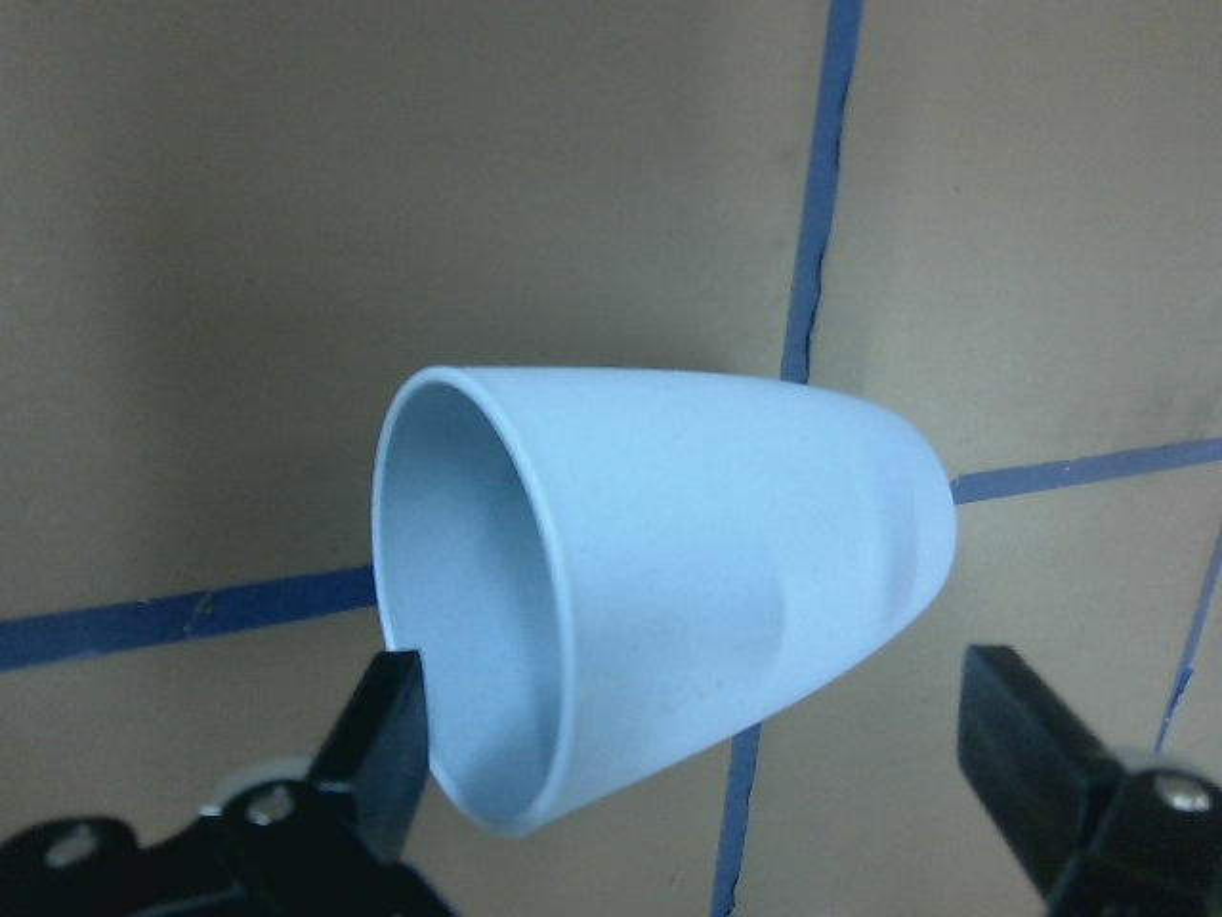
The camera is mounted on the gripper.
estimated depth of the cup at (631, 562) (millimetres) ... 131
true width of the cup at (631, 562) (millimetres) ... 69
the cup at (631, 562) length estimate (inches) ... 4.6
